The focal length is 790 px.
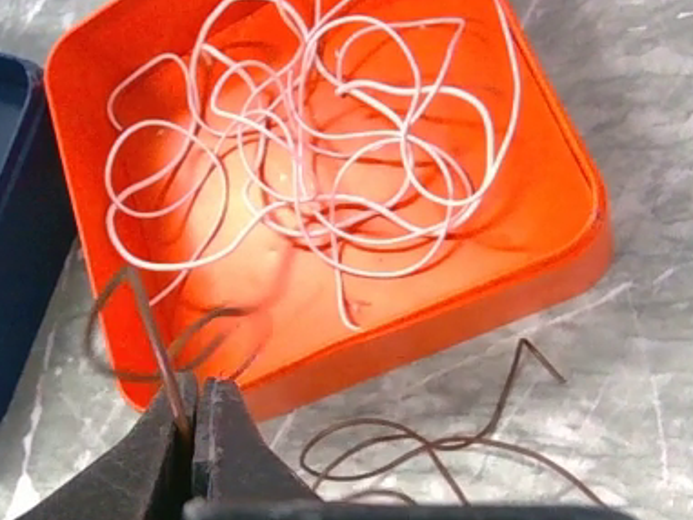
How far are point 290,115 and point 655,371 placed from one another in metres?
0.175

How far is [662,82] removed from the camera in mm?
311

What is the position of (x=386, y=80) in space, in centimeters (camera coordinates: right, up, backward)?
(1.5, 7.6, -34.6)

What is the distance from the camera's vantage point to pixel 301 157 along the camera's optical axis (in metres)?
0.339

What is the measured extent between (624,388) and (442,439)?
66mm

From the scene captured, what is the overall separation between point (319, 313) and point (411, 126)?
0.280 feet

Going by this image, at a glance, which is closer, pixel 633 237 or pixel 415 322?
pixel 415 322

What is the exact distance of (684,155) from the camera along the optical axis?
30.3cm

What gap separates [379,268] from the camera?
327 millimetres

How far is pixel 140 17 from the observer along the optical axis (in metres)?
0.351

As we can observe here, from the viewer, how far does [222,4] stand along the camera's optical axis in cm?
35.7

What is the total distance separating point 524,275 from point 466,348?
6.1cm

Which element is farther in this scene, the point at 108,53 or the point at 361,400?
the point at 108,53

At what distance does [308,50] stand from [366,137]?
47mm

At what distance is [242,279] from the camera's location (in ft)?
1.138

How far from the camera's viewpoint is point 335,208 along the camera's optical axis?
340 millimetres

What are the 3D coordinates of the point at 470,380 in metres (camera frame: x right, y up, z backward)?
(0.046, -0.046, -0.307)

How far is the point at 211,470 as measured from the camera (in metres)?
0.092

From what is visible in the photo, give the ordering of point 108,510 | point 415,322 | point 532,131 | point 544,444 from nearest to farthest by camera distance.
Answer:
point 108,510
point 415,322
point 544,444
point 532,131

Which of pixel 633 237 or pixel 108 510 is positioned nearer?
pixel 108 510

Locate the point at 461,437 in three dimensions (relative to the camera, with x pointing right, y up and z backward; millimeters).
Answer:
(42, -67, -303)

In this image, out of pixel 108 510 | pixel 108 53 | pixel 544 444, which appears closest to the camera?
pixel 108 510

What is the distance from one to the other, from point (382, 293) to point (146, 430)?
220mm
